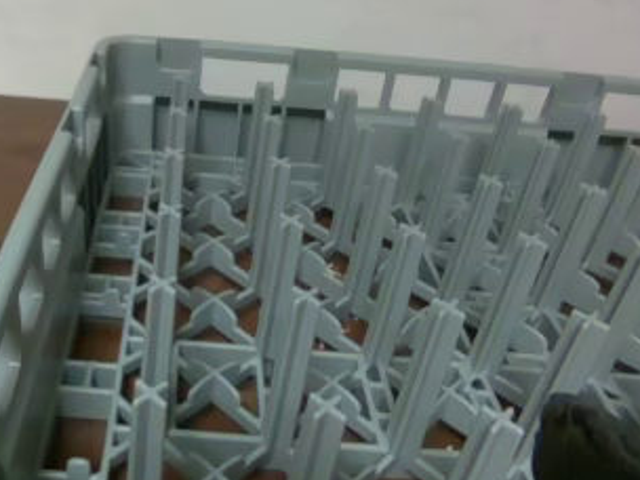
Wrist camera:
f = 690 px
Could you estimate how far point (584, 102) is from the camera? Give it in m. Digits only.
0.515
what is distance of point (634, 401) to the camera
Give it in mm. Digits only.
365
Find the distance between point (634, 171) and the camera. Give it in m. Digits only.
0.467
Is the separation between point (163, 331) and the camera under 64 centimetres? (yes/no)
yes
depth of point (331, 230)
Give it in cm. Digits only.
46.1
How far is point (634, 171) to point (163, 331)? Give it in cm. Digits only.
33.8
